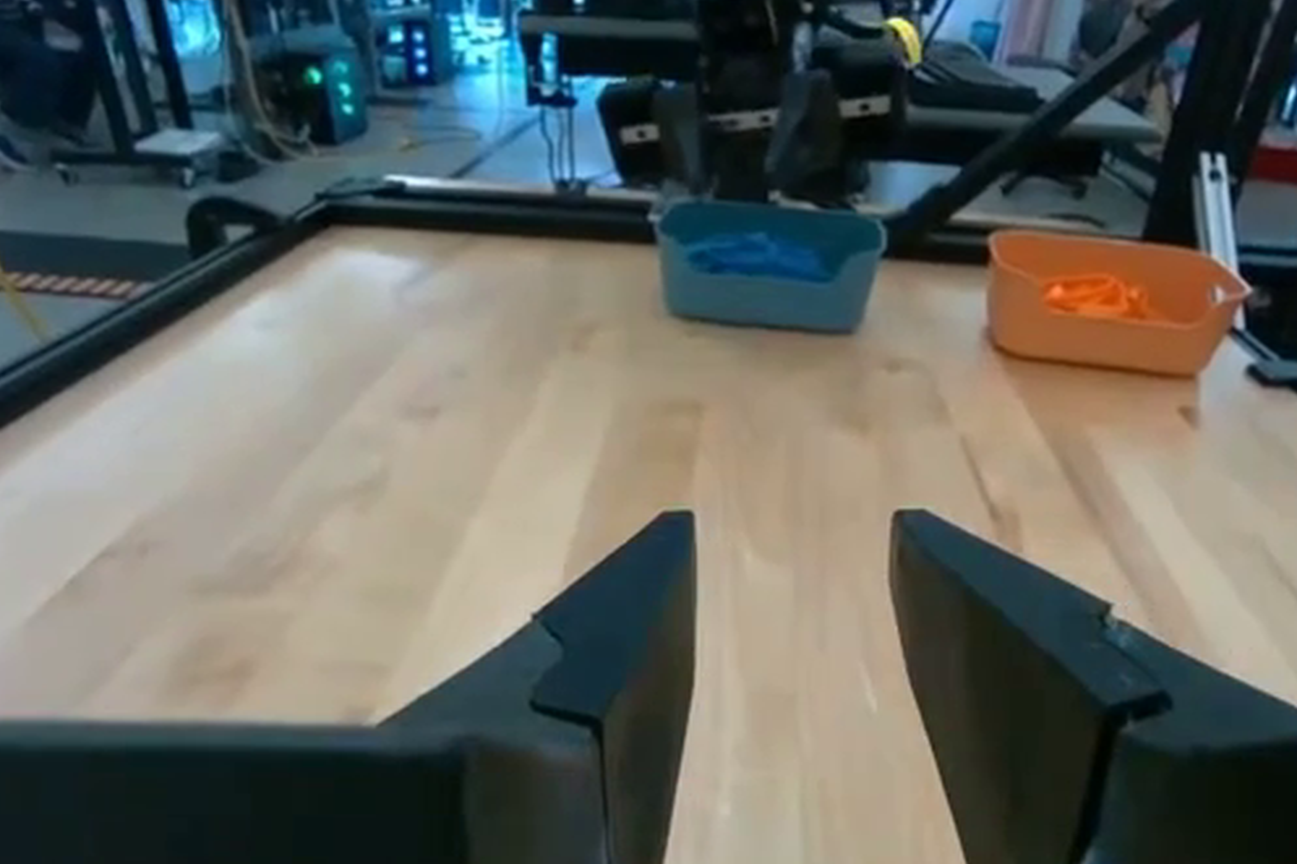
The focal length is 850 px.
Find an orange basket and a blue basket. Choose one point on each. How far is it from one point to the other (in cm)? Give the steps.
Orange basket: pixel (1165, 343), depth ≈ 52.6 cm
Blue basket: pixel (718, 298), depth ≈ 57.1 cm
Gap across the image ≈ 28.1 cm
Depth gap = 57.1 − 52.6 = 4.5 cm
Straight-line distance = √(gap across the image² + depth gap²) = √(28.1² + 4.5²) = 28.5 cm
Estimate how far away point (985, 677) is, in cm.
7.9
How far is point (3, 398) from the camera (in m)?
0.430
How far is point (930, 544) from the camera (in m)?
0.093
